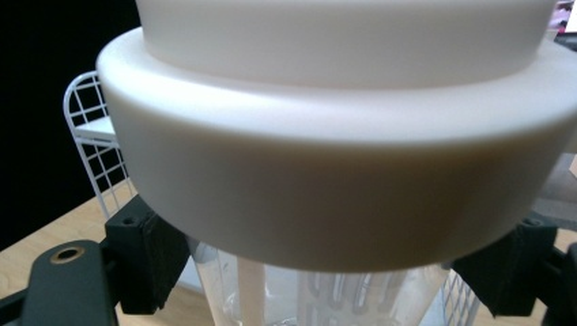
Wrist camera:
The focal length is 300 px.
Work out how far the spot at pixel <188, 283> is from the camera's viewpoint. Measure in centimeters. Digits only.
35.6
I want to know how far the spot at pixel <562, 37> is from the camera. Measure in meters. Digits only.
1.471
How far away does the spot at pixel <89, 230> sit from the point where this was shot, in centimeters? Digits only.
47.4
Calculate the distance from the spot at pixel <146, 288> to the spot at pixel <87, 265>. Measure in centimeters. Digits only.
1.7
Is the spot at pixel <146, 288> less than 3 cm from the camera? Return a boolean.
False
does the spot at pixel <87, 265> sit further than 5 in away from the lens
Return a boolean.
False
